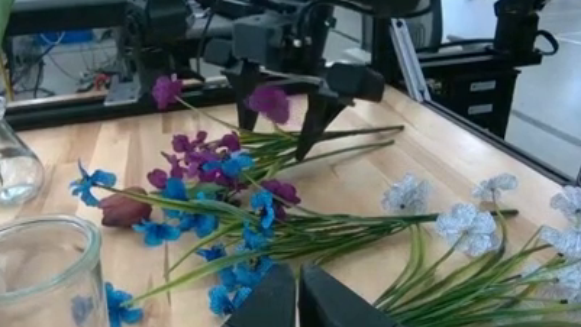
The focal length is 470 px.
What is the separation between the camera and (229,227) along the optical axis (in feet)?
1.21

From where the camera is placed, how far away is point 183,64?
2.384ft

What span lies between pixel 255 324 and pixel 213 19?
479 millimetres

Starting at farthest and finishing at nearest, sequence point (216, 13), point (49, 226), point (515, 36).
point (515, 36), point (216, 13), point (49, 226)

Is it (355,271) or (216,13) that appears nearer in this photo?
(355,271)

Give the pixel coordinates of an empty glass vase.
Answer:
(34, 298)

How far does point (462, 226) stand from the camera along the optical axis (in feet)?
1.25

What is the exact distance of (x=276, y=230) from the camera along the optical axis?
1.218ft

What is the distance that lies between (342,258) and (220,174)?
0.420 feet

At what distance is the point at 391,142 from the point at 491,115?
417 mm

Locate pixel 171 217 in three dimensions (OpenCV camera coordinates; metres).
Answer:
(-0.111, 0.051, 0.428)

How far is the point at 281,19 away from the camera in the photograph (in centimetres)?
42.7

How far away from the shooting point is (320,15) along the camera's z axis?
1.435ft

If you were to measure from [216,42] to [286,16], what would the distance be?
0.09 meters

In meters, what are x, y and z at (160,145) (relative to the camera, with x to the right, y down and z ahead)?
(-0.180, -0.025, 0.639)

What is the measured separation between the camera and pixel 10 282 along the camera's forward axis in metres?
0.15

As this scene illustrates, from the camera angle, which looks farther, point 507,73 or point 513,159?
point 507,73

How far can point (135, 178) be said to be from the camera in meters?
0.55
